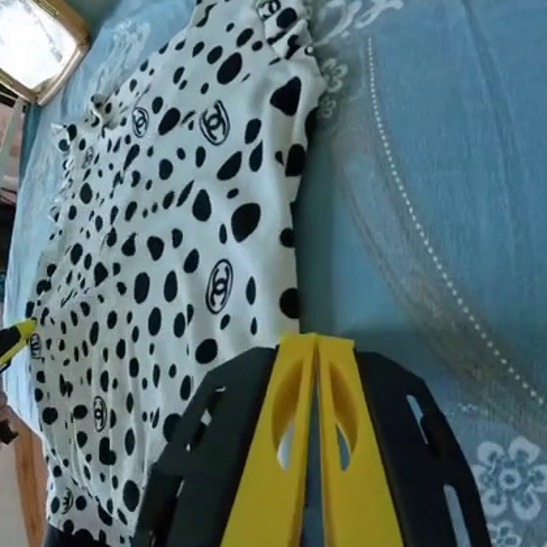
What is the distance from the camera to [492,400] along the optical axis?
15.6 centimetres

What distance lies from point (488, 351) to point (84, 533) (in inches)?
21.55

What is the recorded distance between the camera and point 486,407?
15.7 centimetres

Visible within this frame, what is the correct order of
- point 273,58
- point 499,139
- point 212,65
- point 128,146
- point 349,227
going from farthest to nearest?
1. point 128,146
2. point 212,65
3. point 273,58
4. point 349,227
5. point 499,139

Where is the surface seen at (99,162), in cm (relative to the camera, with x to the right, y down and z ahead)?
(-28.7, -19.2, 57.2)

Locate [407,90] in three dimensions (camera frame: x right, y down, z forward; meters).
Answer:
(0.087, -0.129, 0.229)

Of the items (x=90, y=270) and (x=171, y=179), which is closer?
(x=171, y=179)

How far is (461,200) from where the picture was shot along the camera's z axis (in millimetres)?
191

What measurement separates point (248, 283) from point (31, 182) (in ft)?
3.549

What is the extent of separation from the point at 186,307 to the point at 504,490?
28.4 cm

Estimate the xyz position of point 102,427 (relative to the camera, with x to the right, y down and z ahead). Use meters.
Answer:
(-0.219, 0.180, 0.402)

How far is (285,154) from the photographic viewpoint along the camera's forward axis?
0.884ft

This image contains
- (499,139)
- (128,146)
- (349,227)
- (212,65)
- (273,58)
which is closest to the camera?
(499,139)

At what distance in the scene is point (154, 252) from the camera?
0.384 meters

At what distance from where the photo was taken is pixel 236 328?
276 millimetres

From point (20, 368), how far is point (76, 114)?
63.7 centimetres

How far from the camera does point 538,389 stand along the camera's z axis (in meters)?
0.142

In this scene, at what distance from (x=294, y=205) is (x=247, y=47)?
0.659 ft

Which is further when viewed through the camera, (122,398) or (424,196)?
(122,398)

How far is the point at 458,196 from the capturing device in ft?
0.632

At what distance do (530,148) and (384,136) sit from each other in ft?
0.312

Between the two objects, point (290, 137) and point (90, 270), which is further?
point (90, 270)

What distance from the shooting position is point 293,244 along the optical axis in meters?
0.263
